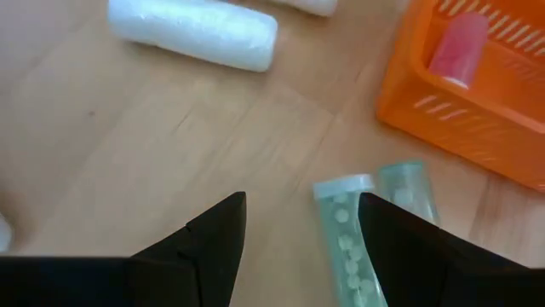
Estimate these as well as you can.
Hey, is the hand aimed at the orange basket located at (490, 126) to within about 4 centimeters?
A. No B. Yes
A
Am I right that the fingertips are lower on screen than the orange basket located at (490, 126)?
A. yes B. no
A
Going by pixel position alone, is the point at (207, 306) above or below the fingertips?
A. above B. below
B
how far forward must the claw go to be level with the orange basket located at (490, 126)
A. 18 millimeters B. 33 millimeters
B
